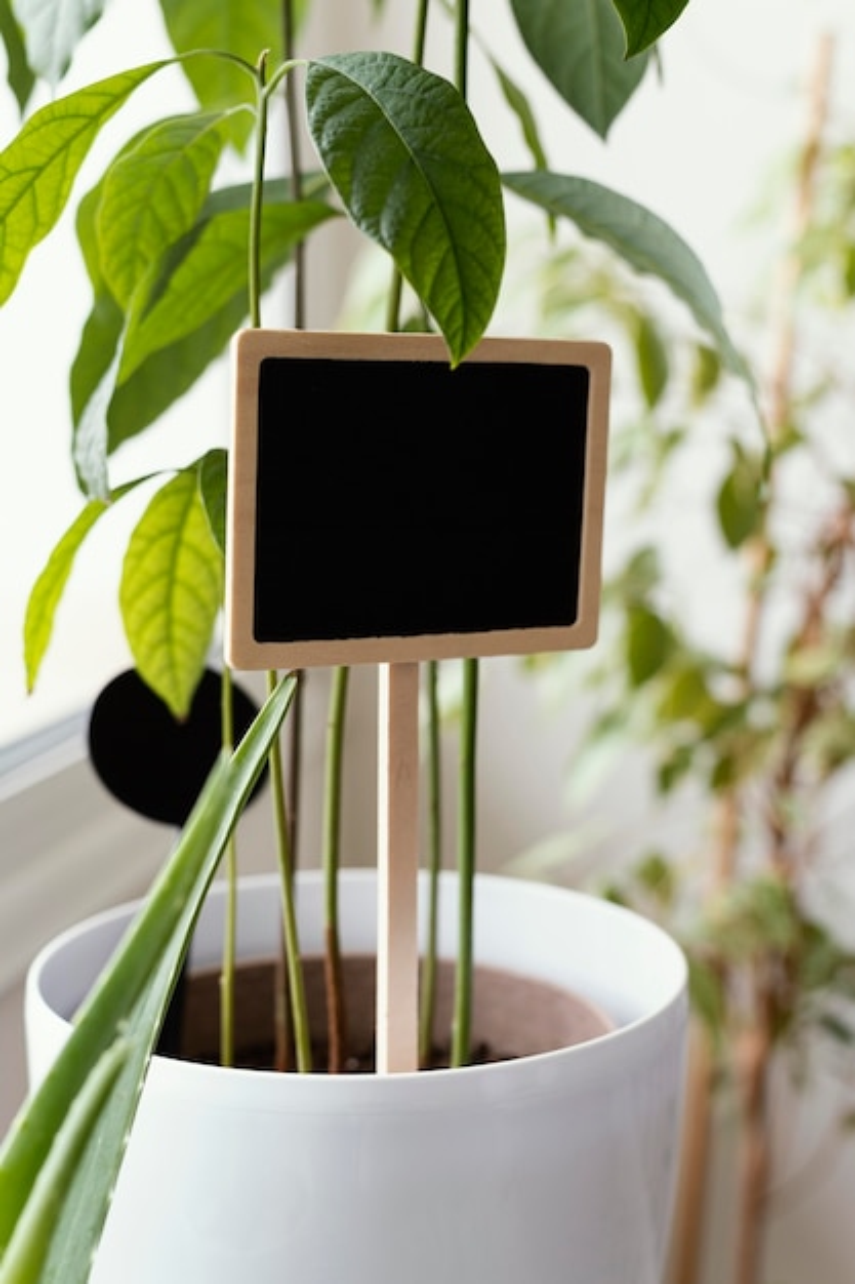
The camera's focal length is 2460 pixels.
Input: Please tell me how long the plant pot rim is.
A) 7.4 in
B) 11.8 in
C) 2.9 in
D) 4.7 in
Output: A)
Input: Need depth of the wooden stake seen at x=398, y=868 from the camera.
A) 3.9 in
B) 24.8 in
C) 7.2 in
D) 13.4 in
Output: B)
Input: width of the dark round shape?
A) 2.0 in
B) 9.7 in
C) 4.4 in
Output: A)
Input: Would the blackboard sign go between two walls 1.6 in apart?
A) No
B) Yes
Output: A)
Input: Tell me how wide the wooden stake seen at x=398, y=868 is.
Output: 0.4 in
